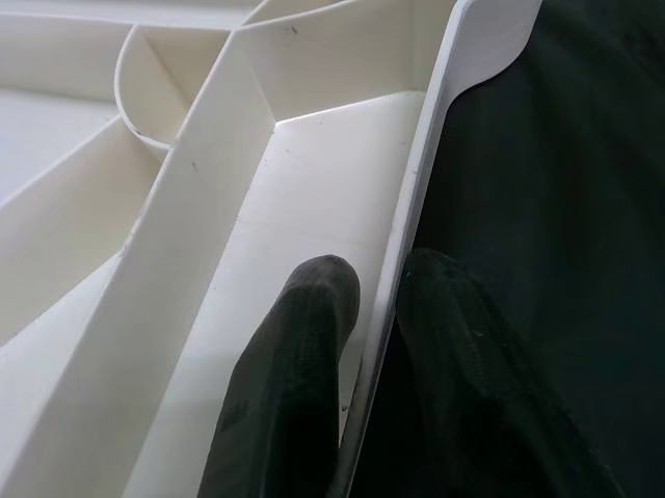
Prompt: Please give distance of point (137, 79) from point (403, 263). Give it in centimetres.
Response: 13.6 centimeters

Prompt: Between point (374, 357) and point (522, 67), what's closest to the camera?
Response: Point (374, 357)

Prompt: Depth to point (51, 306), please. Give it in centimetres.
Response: 15.8 centimeters

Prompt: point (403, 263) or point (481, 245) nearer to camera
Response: Point (403, 263)

